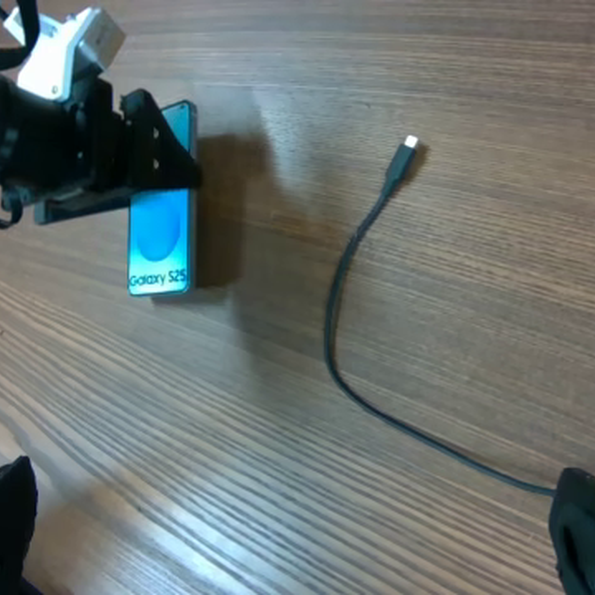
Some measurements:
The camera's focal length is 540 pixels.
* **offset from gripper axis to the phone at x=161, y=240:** Left by 10.0 centimeters and down by 5.6 centimeters.
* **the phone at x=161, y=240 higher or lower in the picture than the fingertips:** Higher.
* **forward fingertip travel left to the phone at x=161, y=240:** 30.4 centimeters.
